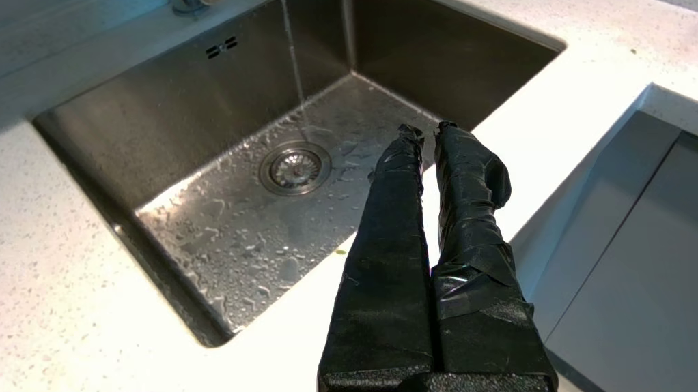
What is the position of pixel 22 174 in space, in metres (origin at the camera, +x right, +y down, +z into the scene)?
(-0.314, -0.021, 0.447)

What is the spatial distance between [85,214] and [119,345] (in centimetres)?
14.0

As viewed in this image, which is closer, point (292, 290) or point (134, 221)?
point (292, 290)

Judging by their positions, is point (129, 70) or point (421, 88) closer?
point (129, 70)

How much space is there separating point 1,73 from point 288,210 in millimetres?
387

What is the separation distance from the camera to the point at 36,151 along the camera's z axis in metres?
0.468

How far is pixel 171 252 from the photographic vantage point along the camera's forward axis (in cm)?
61.8

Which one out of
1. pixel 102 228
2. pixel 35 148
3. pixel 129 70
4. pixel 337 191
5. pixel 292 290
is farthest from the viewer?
pixel 337 191

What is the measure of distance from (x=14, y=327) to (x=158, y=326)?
0.108 m

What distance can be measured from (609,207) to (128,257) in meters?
0.602

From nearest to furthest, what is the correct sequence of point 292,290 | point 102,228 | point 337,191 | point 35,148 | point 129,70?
point 292,290
point 102,228
point 35,148
point 129,70
point 337,191

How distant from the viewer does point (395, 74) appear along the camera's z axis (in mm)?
763

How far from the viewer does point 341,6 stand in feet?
2.429

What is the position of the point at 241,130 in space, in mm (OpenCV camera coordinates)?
(-173, -107, 735)

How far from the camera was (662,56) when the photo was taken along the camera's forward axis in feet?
1.553

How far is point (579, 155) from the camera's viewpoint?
39.3 centimetres

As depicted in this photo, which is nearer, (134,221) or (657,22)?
(657,22)

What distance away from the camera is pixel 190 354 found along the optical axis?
31.5cm

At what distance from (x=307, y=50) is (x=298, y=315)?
1.747 feet

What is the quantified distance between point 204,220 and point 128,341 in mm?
337

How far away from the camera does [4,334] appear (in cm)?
33.9

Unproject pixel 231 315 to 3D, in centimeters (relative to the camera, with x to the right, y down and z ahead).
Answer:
(-14.1, 14.6, 55.3)

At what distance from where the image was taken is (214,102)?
0.673 metres
